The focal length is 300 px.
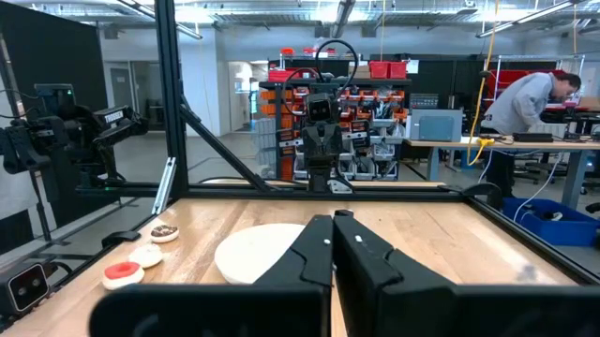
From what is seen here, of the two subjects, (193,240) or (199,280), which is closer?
(199,280)

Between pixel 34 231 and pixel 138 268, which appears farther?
pixel 34 231

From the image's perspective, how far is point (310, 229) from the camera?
0.291ft

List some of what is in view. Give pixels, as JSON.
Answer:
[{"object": "person", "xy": [530, 103]}]

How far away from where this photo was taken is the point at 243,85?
4.80 metres

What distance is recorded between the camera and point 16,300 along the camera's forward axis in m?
0.34

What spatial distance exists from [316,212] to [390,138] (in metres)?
1.65

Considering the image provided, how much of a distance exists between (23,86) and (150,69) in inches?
110.74

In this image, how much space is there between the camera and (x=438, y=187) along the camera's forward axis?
0.79 m

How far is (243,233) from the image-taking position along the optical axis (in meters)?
0.53

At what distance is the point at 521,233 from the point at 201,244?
0.57 metres

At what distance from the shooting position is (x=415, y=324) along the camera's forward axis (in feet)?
0.15

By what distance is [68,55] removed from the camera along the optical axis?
2331mm

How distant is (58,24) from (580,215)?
4.09 metres

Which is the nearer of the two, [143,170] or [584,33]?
[143,170]

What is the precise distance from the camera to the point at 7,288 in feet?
1.08

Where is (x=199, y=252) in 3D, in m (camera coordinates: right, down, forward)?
(-0.165, 0.134, 0.487)

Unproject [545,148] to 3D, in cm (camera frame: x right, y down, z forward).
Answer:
(169.0, -14.6, 208.2)
